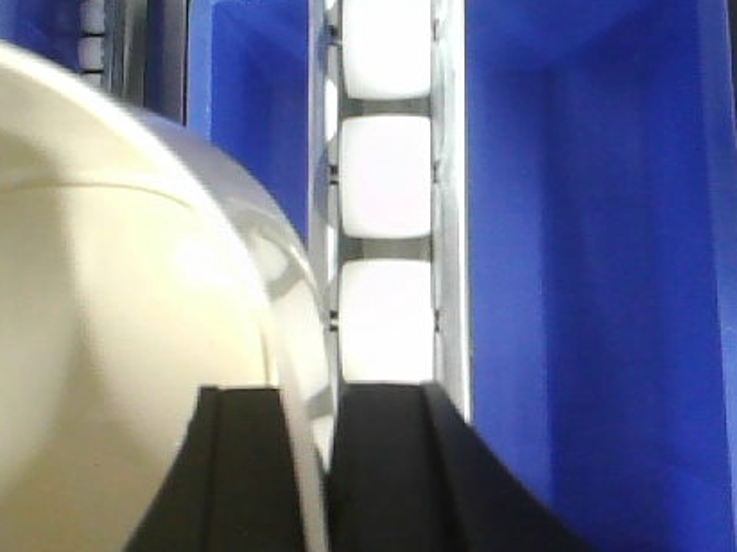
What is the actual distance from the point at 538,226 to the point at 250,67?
0.26 meters

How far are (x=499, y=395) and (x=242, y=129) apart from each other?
0.28 meters

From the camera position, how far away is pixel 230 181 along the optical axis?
0.12 meters

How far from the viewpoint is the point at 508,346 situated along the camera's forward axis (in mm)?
713

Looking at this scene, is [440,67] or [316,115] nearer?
[440,67]

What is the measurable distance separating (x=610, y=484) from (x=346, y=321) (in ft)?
1.71

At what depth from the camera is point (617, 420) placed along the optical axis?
0.68 meters

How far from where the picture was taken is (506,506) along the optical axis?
0.284ft

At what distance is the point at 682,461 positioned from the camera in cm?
60.4

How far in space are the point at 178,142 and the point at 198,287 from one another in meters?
0.06

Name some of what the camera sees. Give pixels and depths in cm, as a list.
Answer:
- white bin (17, 346): 17.5 cm

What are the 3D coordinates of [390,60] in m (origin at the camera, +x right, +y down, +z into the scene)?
(0.005, -0.053, 0.215)

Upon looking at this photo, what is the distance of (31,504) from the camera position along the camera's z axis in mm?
178

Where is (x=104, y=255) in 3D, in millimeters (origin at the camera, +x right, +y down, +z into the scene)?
(-52, -4, 173)

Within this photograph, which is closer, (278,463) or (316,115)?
(278,463)

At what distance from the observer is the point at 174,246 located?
6.75 inches

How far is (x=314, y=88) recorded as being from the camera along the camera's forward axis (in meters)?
0.25

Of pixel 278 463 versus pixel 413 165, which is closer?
pixel 278 463
